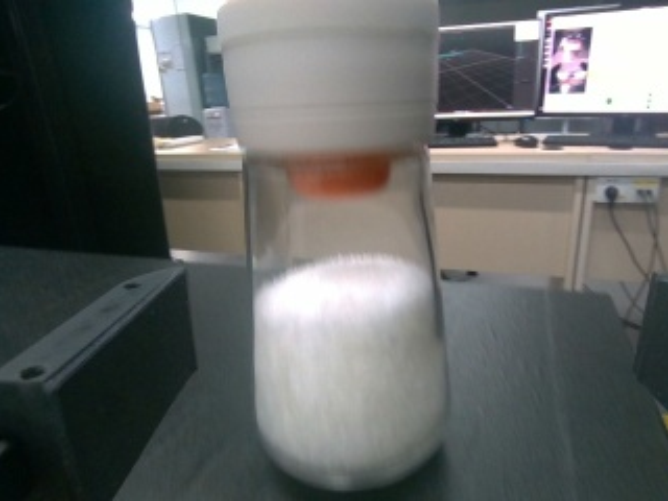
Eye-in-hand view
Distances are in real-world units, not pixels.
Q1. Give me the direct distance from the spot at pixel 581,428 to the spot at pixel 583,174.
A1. ~1.32 metres

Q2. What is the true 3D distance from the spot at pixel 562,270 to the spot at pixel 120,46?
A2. ~1.49 metres

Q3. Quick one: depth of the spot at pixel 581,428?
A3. ~0.17 metres

